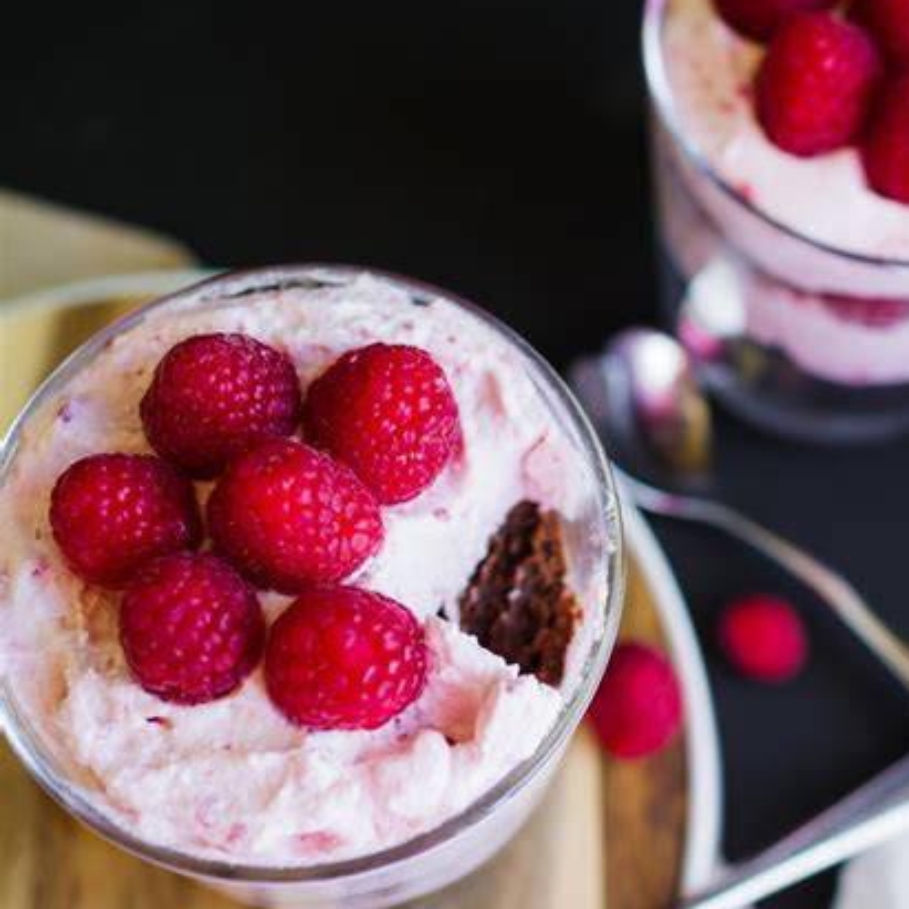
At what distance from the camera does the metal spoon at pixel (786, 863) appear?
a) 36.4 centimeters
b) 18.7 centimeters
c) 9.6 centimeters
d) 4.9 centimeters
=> a
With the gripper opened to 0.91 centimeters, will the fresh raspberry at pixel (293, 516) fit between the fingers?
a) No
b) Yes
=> a
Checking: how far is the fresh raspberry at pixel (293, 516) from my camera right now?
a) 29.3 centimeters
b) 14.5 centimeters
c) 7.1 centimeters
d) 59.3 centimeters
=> a
